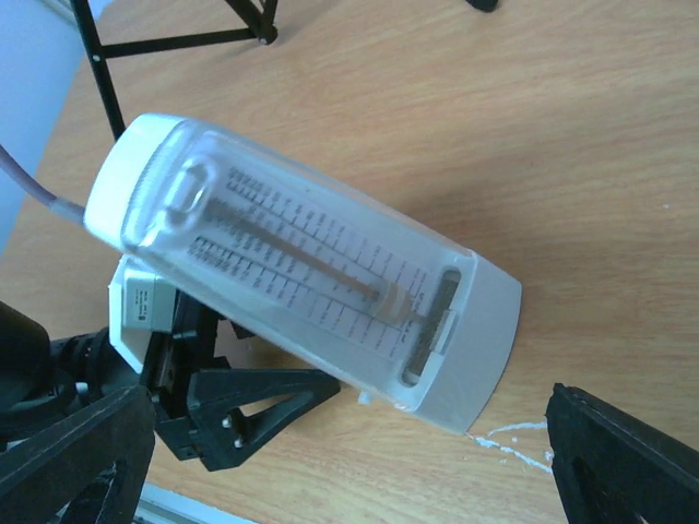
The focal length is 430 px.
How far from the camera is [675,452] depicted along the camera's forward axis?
2.48 inches

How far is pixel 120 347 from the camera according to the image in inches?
8.62

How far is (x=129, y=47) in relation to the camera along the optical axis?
37.3 cm

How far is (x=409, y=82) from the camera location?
0.338 meters

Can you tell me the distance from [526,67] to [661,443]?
0.284 m

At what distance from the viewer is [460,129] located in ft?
0.983

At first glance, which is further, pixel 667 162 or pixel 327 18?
pixel 327 18

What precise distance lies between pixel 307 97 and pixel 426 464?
31.7cm

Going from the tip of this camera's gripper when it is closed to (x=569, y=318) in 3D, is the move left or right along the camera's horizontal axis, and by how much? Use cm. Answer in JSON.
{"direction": "right", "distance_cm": 11.7}

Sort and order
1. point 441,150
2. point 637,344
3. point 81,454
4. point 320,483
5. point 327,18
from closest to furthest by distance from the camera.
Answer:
1. point 81,454
2. point 637,344
3. point 320,483
4. point 441,150
5. point 327,18

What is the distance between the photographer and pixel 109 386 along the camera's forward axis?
0.790 ft

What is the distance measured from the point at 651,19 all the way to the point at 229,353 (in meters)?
0.362

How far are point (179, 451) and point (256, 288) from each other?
0.149m

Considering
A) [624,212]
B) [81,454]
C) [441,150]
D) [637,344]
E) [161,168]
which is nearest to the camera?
[81,454]

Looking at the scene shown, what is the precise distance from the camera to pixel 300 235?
14.4 centimetres

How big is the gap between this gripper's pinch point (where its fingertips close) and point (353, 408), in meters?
0.185

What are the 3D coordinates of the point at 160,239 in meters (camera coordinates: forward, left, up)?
(0.125, 0.054, 0.006)

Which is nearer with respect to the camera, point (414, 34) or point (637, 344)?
point (637, 344)

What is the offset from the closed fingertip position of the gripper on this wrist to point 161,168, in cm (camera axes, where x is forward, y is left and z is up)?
(2.7, 5.4, 6.0)

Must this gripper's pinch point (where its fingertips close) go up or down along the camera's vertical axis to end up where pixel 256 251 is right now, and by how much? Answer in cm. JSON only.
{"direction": "up", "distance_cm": 3.6}

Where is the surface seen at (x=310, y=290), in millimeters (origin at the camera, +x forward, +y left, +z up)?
(149, 12, -11)

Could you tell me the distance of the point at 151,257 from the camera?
126 mm

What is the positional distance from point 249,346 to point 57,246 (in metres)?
0.383

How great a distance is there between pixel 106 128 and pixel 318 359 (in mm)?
589

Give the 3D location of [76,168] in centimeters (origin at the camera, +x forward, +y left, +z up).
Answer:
(60.1, 38.1, 12.8)

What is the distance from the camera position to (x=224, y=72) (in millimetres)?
484
